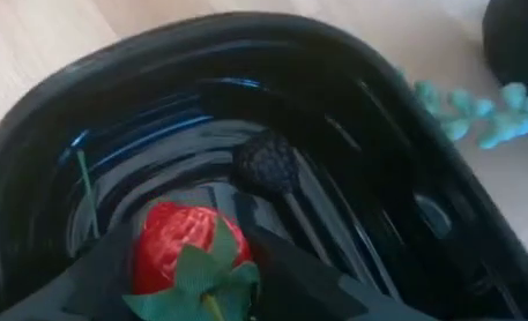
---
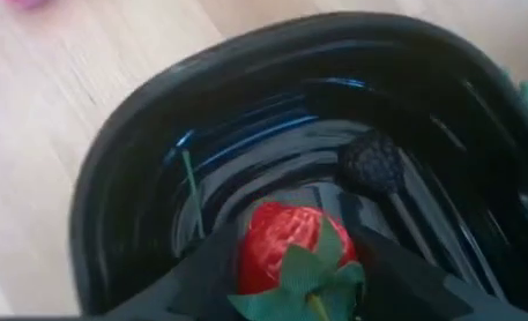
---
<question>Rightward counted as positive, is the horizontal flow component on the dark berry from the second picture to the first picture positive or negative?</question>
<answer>negative</answer>
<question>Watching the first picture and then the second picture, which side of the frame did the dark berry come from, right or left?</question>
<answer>left</answer>
